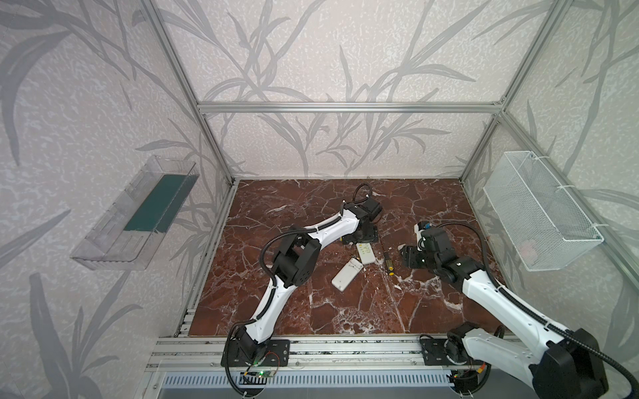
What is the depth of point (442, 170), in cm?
126.8
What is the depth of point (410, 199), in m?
1.167
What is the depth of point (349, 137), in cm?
111.1
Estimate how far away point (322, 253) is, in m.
0.984
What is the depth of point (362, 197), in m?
1.175
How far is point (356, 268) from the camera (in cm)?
92.9
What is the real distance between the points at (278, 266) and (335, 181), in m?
0.705
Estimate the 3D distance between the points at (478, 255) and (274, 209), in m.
0.883
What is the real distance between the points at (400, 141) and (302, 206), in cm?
54.6
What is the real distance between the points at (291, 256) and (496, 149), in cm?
98.5
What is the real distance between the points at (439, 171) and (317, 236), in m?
0.923
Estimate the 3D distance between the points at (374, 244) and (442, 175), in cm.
58.5
